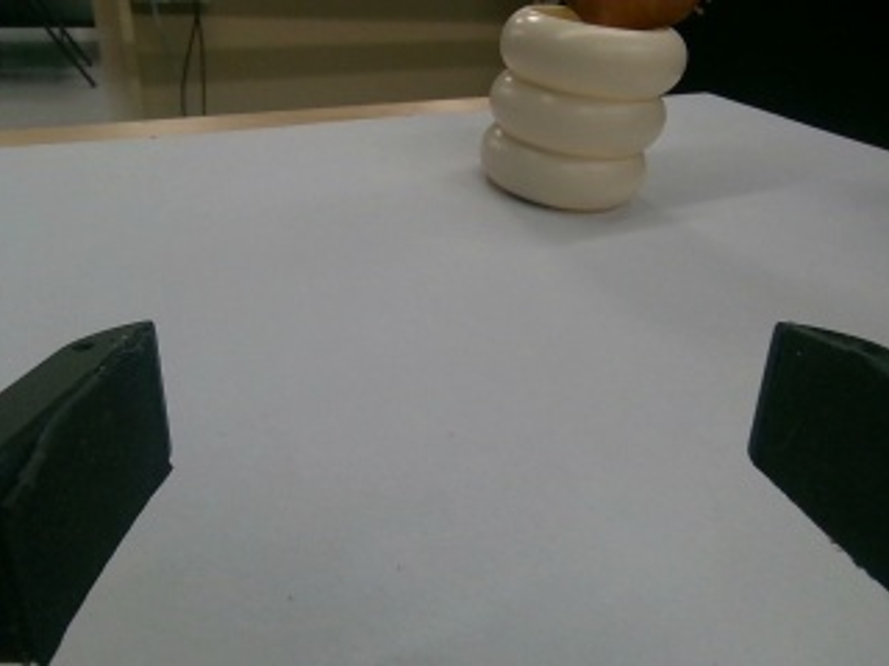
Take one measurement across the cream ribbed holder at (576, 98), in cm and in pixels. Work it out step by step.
Real span ~ 10.0 cm
Opposite edges: (490, 93), (661, 128)
Apparent span = sqrt((661 - 490)**2 + (128 - 93)**2) = 175 px
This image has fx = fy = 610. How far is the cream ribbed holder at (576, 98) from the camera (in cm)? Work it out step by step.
Depth = focal length * real span / apparent span = 610 * 10.0 / 175 = 34.9 cm
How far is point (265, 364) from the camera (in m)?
0.224
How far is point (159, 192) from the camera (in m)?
0.334
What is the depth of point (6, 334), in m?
0.224
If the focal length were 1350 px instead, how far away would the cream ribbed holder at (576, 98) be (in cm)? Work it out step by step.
Depth = focal length * real span / apparent span = 1350 * 10.0 / 175 = 77.1 cm
